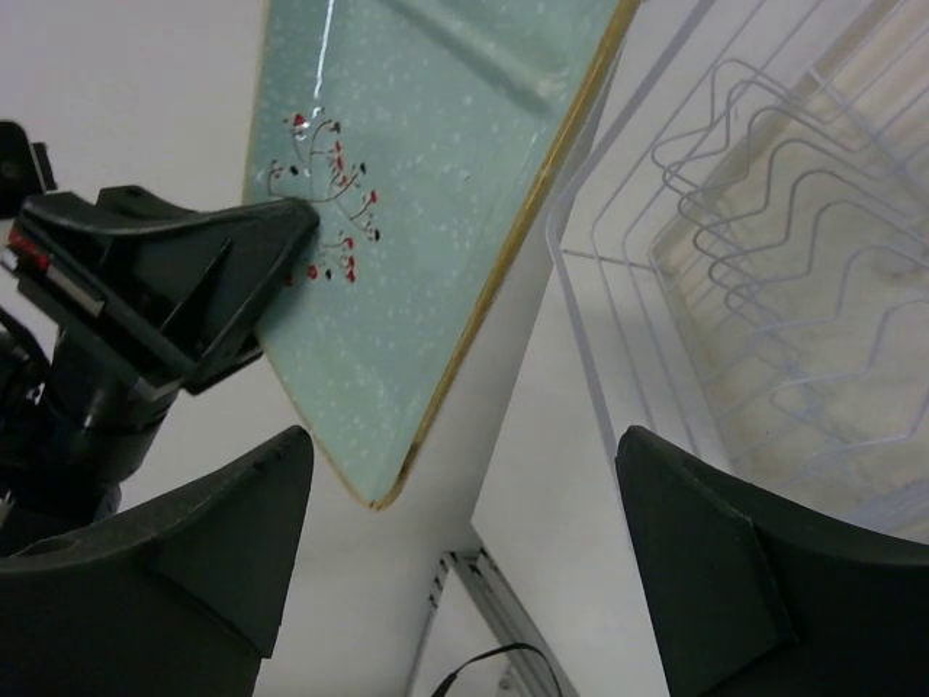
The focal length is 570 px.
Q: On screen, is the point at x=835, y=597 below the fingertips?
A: yes
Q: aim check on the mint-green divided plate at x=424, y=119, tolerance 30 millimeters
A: no
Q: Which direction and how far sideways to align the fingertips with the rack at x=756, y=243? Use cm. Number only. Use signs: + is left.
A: -22.4
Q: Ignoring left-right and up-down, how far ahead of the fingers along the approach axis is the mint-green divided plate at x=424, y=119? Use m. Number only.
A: 0.081
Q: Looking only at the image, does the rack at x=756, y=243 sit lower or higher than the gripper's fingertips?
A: higher
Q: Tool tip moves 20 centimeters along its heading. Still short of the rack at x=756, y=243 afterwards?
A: yes
